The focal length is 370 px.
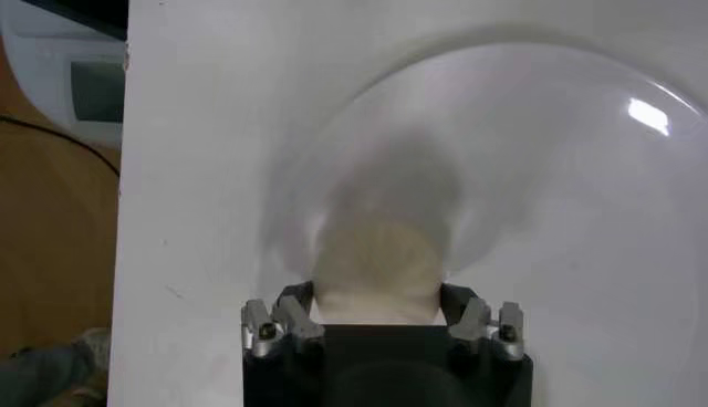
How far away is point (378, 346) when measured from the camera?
0.151 metres

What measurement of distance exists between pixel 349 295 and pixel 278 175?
0.302ft

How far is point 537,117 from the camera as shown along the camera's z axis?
0.749ft

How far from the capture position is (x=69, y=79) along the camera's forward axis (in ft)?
2.568

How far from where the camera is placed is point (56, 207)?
3.246 ft

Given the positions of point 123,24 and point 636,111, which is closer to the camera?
point 636,111

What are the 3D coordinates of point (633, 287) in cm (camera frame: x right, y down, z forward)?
(17.9, 5.1, 23.6)

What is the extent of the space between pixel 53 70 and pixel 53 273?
21.86 inches

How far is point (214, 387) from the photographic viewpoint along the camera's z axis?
0.829ft

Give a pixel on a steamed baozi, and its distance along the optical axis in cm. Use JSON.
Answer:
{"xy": [376, 265], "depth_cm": 23.1}

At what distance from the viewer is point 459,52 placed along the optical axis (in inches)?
8.39

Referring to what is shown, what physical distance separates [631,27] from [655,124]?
0.069m

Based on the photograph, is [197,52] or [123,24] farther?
[123,24]

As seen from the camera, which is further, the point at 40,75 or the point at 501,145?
the point at 40,75

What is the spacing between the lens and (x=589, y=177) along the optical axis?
0.232 meters

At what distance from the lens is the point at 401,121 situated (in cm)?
22.6

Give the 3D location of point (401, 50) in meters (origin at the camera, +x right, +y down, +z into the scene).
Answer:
(0.028, -0.104, 0.241)

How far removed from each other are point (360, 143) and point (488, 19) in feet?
0.391
